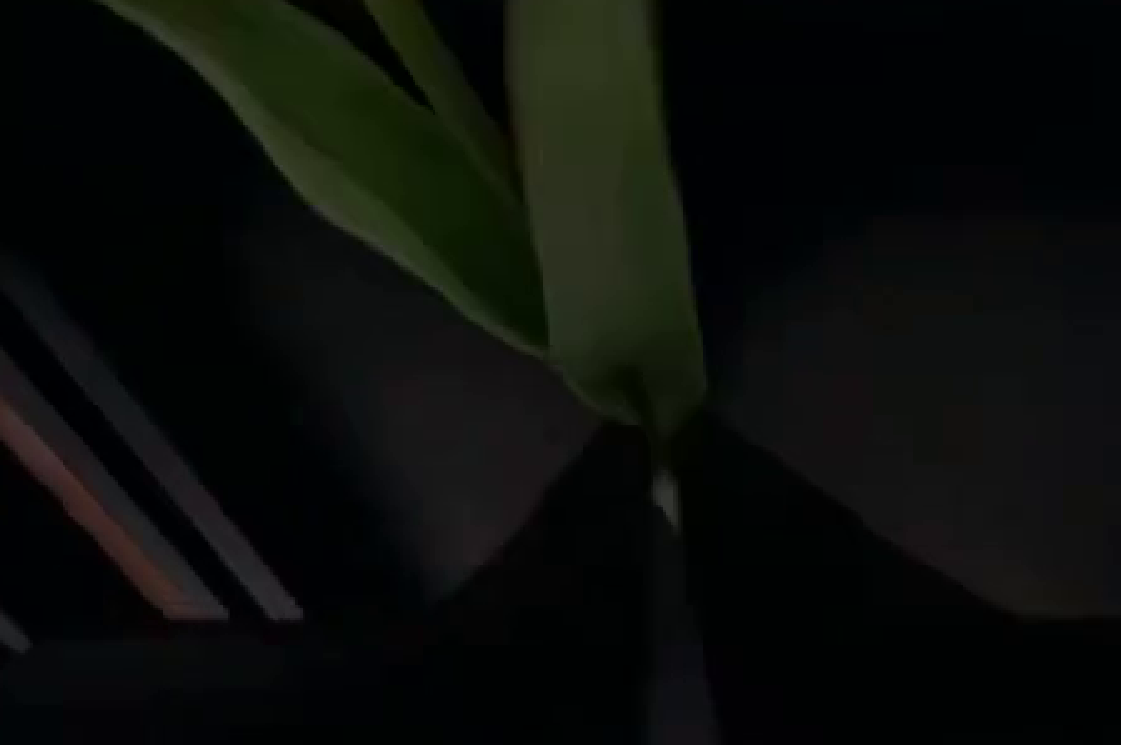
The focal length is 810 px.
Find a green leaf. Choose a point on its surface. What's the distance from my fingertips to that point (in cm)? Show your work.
Where the fingertips would meet: at (663, 443), depth ≈ 11.0 cm
Green leaf: at (369, 156), depth ≈ 10.0 cm
Ahead = object depth − fingertip depth = 10.0 − 11.0 = -1.0 cm
Right of the fingertips ≈ -3.7 cm
Down from the fingertips ≈ -3.7 cm
Total distance = √(ahead² + right² + down²) = √((-1.0)² + (-3.7)² + (-3.7)²) = 5.3 cm
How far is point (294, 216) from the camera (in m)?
0.117
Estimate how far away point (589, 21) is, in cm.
8.9
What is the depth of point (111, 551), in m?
0.163
